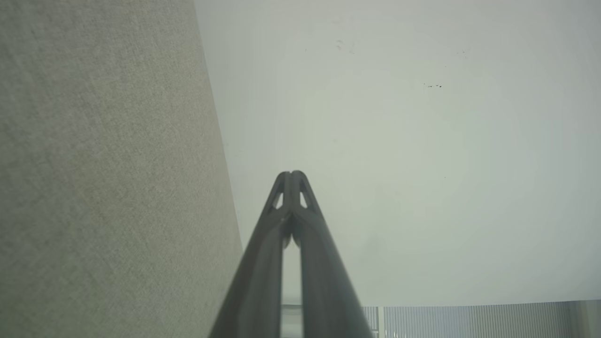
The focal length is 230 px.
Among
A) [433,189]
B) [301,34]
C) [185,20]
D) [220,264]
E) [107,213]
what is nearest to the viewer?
[107,213]

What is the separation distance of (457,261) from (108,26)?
1.187 meters

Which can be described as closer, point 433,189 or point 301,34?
point 301,34

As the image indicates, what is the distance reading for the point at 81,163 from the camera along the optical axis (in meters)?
0.143

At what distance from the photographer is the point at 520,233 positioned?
2.715ft

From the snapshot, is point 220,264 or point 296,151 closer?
point 220,264

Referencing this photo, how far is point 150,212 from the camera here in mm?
210

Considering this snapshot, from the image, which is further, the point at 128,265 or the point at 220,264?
the point at 220,264

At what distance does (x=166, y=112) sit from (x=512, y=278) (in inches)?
53.48

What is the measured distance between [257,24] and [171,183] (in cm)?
43.2

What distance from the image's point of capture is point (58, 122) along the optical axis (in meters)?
0.127

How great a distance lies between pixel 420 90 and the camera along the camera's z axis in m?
0.581

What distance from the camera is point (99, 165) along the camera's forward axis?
0.511 ft

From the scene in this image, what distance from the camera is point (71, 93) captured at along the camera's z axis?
0.441ft

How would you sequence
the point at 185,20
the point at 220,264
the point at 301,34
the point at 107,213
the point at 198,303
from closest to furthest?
the point at 107,213 → the point at 185,20 → the point at 198,303 → the point at 220,264 → the point at 301,34

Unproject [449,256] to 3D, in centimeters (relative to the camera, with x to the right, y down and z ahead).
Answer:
(60.9, 37.8, 89.2)

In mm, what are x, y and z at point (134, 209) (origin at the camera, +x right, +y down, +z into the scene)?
(-136, 40, 190)

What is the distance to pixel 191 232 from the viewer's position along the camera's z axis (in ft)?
0.930

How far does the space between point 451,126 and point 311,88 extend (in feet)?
1.349

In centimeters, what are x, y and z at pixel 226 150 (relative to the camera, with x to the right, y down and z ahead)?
(-21.5, -3.6, 69.0)

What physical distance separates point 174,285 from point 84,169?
168mm

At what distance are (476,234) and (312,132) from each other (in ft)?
2.471

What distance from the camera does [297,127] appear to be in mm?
644
